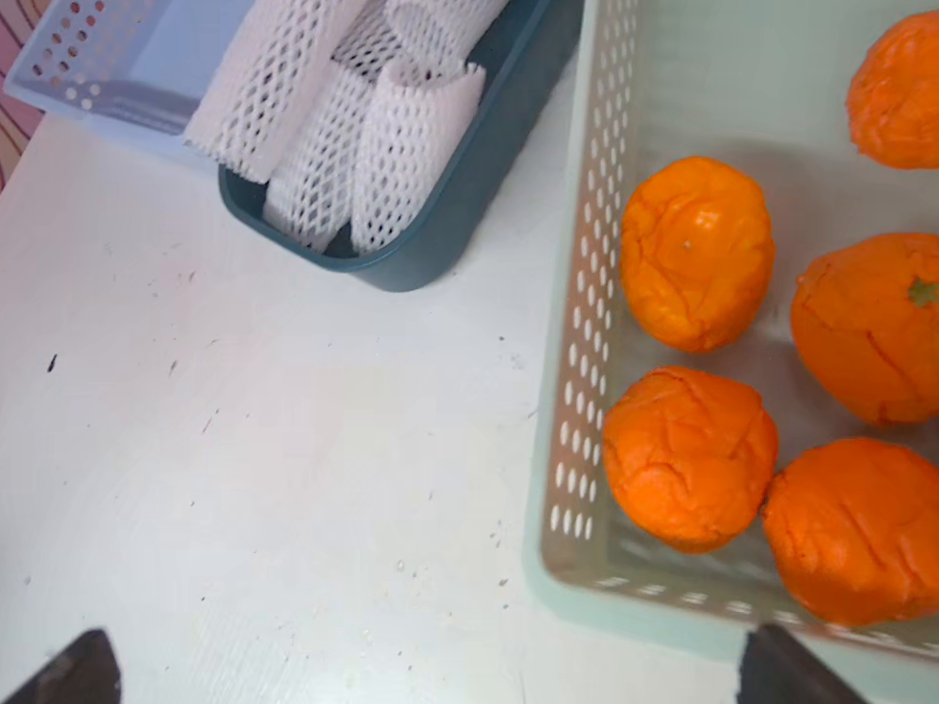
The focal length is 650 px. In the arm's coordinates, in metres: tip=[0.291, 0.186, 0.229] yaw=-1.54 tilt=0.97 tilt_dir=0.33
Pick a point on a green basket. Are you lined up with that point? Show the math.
Green basket: pixel (583, 221)
Going straight down, the gripper lands at: (638, 644)
Error right in the picture ~ 0.006 m, after correcting for the viewing angle (in raw pixels, the point is left of the landing spot)
Error up in the picture ~ 0.151 m
Picture right, in the arm's axes = (cos(yaw), sin(yaw)) = (cos(-1.54), sin(-1.54)) = (0.031, -1.000)
Picture up, in the arm's axes = (-sin(yaw), cos(yaw)) = (1.000, 0.031)
Move = error right * picture right + error up * picture up = 0.006 * (0.031, -1.000) + 0.151 * (1.000, 0.031) = (0.151, -0.001) m
Target = tip + move = (0.291, 0.186) + (0.151, -0.001) = (0.442, 0.185) m
Distance to move = sqrt(0.151**2 + (-0.001)**2) = 0.151 m
Lined up (within 0.02 m)? 0.151 >= 0.02, so no
